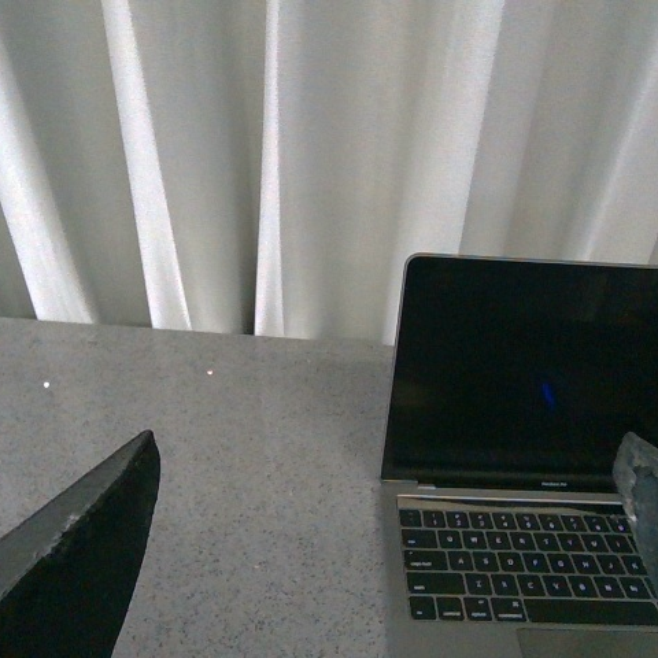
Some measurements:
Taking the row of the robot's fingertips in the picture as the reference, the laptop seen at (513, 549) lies below it.
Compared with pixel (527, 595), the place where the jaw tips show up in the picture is higher.
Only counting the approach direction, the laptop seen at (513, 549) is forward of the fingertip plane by 20.0 centimeters.
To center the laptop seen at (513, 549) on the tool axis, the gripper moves 13.0 centimeters right and 27.6 centimeters down.
